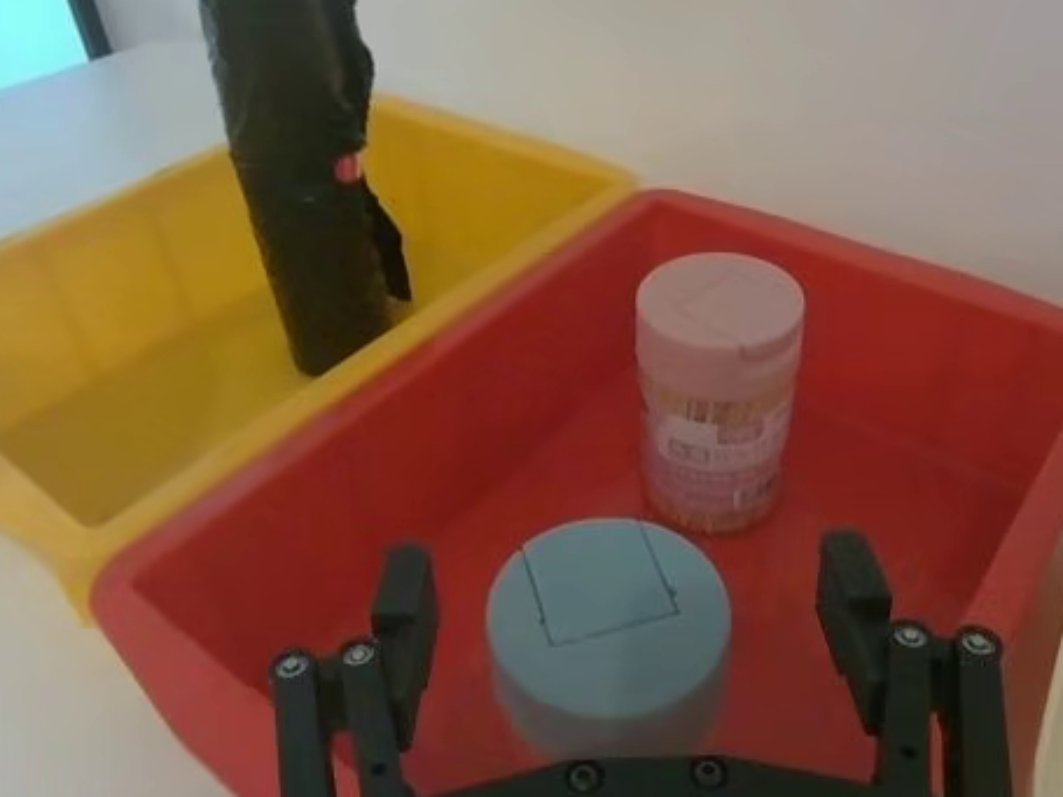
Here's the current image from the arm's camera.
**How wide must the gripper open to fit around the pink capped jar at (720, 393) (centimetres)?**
About 4.6 cm, judging by the image.

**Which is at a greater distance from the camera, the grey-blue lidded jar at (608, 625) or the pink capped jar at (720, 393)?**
That's the pink capped jar.

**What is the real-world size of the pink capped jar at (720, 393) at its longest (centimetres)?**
Somewhere around 9.0 cm.

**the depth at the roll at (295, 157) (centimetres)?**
Its depth is about 31.3 cm.

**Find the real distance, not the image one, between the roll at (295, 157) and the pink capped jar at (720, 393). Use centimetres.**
About 16.7 cm.

